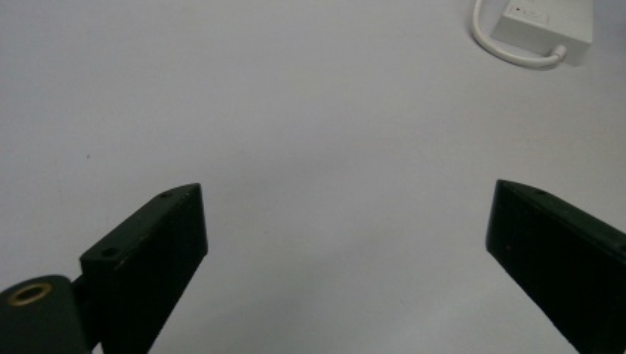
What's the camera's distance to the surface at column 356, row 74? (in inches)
10.6 in
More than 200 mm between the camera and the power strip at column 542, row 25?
yes
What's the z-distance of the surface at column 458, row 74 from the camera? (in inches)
11.3 in
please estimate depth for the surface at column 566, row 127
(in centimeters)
25.4 cm
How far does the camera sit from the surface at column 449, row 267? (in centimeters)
16.6 cm
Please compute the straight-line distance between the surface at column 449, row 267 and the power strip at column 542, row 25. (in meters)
0.291 m
